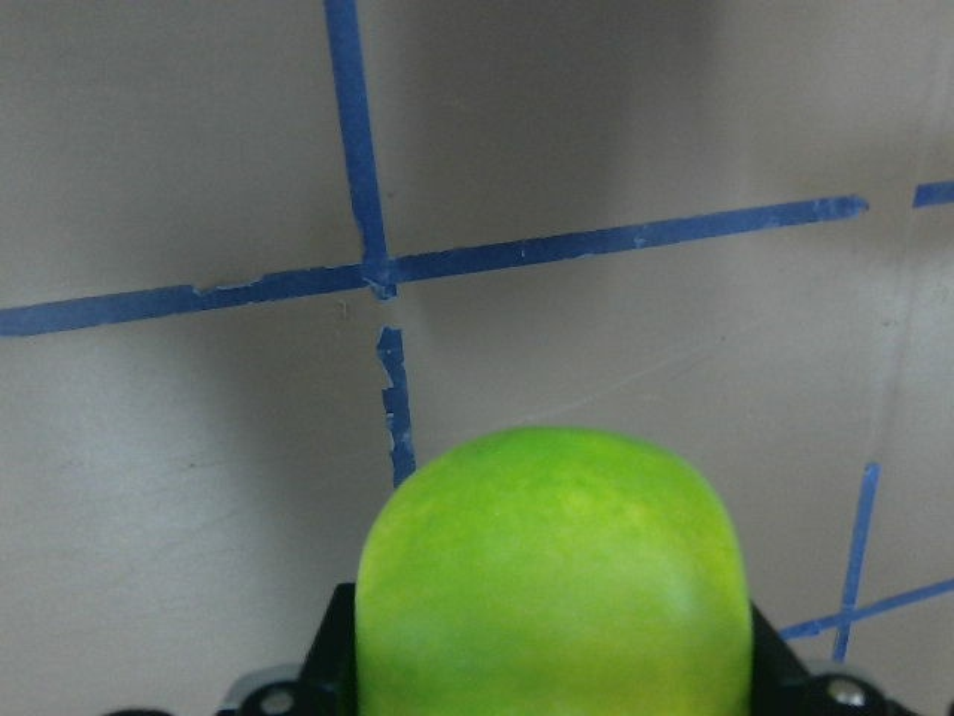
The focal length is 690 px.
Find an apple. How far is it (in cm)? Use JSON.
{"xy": [552, 570], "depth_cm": 14.5}
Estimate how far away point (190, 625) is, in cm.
28.5
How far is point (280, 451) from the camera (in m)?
0.27
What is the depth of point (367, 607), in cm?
13.3
